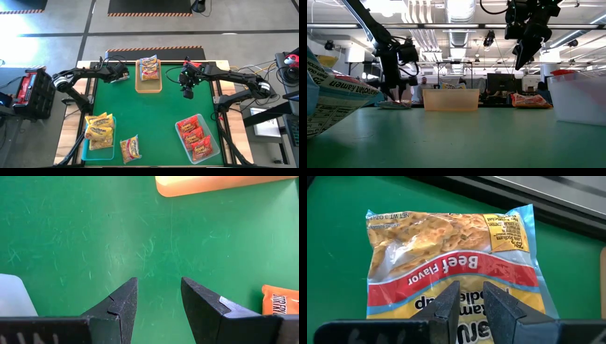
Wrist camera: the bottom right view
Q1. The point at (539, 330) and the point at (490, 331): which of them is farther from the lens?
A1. the point at (490, 331)

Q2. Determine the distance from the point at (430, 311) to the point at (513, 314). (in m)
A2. 0.035 metres

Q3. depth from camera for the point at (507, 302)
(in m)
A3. 0.072 metres

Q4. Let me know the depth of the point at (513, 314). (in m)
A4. 0.062 metres

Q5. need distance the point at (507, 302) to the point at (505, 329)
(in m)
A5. 0.012 metres

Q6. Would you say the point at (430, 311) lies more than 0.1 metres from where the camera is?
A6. nope

